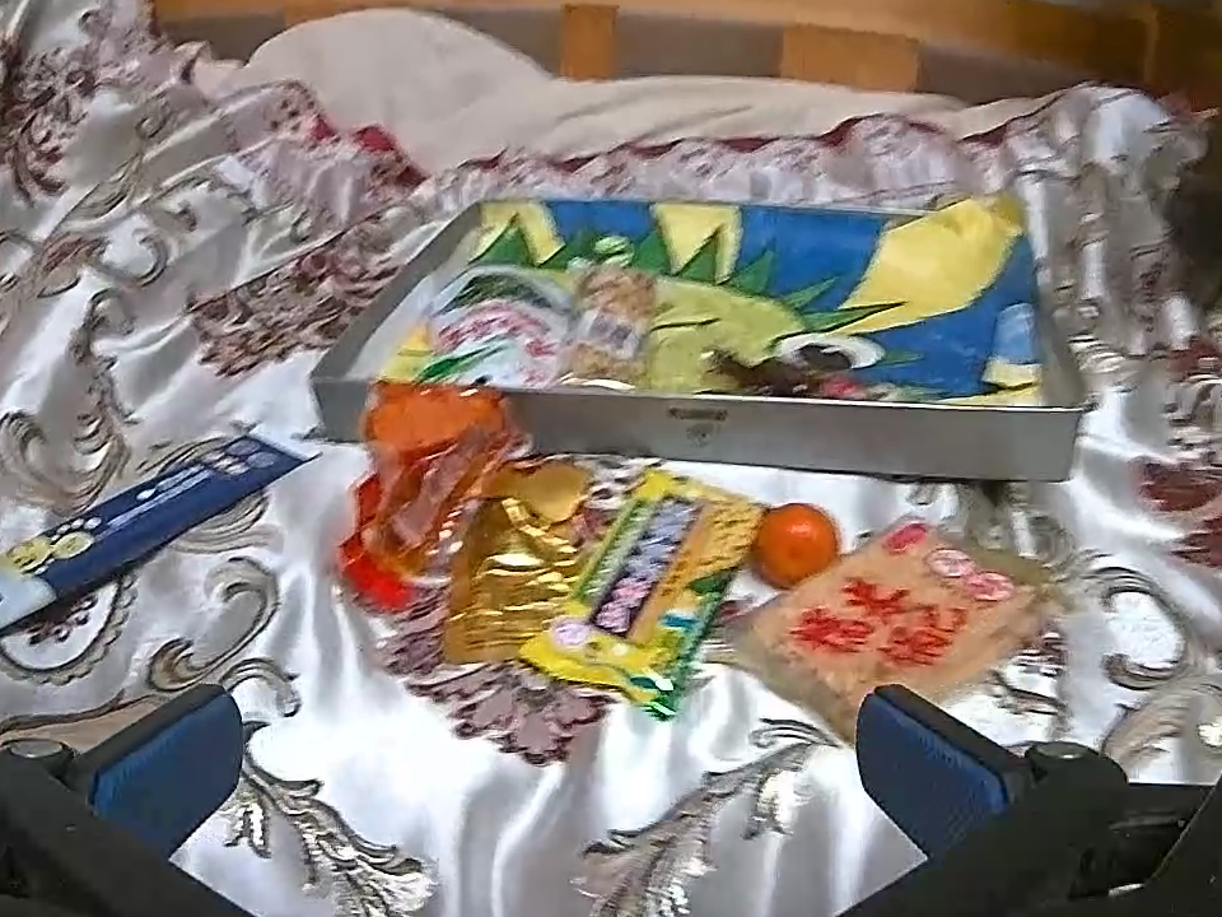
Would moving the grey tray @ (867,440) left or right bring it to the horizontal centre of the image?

left

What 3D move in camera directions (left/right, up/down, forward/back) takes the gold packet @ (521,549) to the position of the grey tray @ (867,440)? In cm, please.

right: 14.3 cm, then up: 4.3 cm, then forward: 1.4 cm

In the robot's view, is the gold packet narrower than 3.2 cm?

no

